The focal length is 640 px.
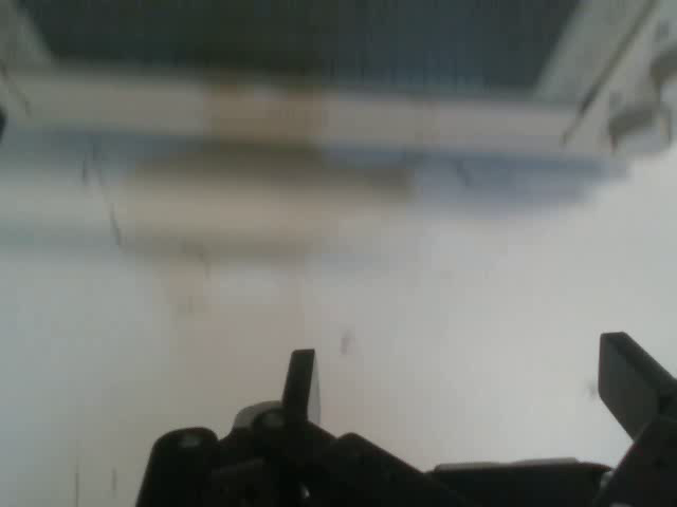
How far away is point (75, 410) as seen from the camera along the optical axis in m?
0.41

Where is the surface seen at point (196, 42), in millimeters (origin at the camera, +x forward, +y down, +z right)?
(370, -121, -82)

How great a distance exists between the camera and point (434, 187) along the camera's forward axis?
1.592 ft

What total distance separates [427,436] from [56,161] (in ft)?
1.09

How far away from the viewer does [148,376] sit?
16.68 inches

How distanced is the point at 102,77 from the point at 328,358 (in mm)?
231

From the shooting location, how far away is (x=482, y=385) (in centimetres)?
43.4

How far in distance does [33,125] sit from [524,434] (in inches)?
15.58

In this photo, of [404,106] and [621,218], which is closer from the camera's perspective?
[404,106]

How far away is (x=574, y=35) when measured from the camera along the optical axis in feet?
1.15

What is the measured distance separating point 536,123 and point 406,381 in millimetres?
193

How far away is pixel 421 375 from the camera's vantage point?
1.424ft

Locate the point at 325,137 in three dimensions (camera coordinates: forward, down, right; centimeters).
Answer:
(45.0, -8.1, -1.0)

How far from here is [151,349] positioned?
1.412ft

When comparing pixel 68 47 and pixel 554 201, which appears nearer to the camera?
pixel 68 47

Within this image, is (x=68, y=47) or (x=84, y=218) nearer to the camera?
(x=68, y=47)

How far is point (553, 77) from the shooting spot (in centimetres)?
38.4

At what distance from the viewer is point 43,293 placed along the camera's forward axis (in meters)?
0.44

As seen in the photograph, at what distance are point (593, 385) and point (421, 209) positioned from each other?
170 millimetres

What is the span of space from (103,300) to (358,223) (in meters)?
0.19

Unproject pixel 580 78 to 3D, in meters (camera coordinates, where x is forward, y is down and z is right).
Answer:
(0.383, -0.104, 0.143)
